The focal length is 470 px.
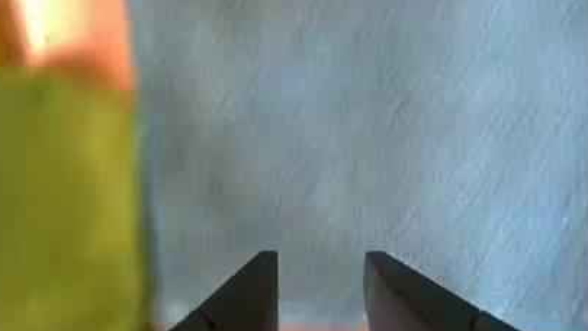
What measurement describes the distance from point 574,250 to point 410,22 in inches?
2.99

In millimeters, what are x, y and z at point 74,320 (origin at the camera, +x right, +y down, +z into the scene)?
(-85, 60, 176)

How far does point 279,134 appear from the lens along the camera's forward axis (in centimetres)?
15.7

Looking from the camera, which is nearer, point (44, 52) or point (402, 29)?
point (402, 29)

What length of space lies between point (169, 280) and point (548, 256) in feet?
0.44

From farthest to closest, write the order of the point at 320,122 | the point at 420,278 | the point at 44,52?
the point at 44,52 → the point at 320,122 → the point at 420,278

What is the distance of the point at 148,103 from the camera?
18.1cm

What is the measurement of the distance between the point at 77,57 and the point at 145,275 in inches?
3.72

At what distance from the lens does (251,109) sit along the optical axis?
0.16 meters

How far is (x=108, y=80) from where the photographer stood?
0.620ft

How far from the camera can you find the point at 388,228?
14.4 cm

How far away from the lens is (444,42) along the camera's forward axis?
0.434 feet

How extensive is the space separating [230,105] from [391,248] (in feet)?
0.24

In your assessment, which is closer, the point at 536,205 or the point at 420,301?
the point at 420,301

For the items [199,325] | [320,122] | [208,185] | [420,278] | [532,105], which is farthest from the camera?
[208,185]

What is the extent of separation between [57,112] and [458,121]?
0.15 metres

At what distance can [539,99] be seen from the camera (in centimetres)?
12.3

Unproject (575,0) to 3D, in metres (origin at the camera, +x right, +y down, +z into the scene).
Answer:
(0.069, -0.040, 0.118)

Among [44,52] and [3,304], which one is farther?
[44,52]

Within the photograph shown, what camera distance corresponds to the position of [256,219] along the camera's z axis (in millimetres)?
165

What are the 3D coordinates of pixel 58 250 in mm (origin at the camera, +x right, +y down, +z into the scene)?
(-92, 33, 181)

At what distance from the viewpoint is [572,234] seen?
122 millimetres
